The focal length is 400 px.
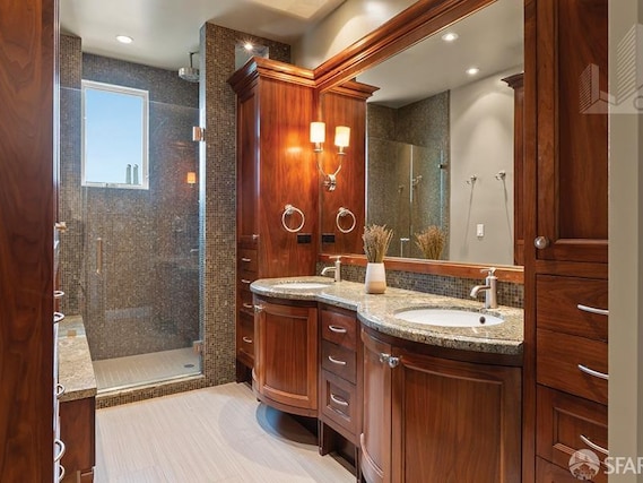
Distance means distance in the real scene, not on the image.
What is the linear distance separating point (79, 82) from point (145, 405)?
8.87ft

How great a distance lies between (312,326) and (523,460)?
4.15 ft

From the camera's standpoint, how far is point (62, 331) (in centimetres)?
288

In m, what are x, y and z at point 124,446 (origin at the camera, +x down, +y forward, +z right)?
(1.19, 2.37, -1.14)

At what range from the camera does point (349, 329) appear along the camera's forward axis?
6.56 feet

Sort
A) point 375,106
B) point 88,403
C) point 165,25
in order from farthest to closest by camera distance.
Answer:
point 165,25, point 375,106, point 88,403

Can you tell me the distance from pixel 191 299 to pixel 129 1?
2425mm

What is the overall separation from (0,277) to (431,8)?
7.27ft

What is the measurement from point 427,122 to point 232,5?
71.2 inches

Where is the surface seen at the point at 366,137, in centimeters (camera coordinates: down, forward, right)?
(-72, 277, 32)

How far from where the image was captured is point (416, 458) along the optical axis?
1.42 m

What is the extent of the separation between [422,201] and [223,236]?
177cm

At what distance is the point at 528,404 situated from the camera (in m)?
1.20

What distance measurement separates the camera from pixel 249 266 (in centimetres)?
321

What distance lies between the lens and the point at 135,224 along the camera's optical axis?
385 cm

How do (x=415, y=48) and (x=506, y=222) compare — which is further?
(x=415, y=48)

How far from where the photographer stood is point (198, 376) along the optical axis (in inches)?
130

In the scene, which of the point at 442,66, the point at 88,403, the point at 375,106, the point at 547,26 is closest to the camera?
the point at 547,26

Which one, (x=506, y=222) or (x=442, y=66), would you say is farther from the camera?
(x=442, y=66)

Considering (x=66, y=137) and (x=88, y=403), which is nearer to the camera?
(x=88, y=403)

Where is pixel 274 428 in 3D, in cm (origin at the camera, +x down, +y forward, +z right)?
(119, 255, -30)

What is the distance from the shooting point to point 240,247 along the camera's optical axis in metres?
3.37

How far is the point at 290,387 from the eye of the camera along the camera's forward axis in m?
2.34
